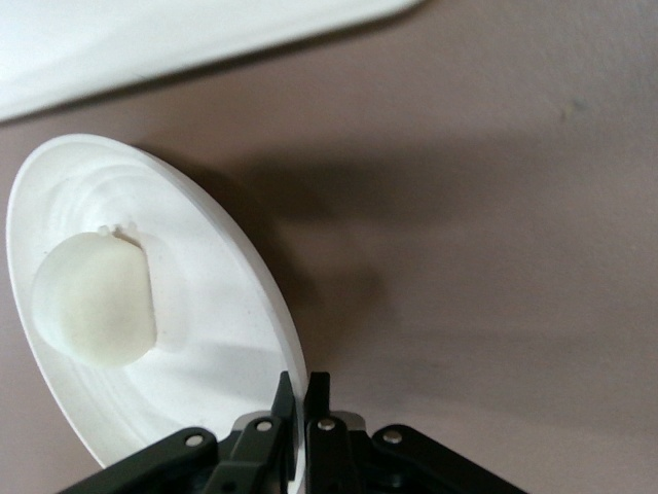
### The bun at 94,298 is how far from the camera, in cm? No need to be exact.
19 cm.

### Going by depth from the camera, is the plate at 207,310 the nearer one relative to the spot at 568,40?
No.

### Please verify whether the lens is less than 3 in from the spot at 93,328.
No.

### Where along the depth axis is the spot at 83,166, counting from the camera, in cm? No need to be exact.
19 cm.

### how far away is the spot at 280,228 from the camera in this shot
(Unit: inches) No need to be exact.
7 in.

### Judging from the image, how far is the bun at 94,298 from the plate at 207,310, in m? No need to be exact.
0.05 m.

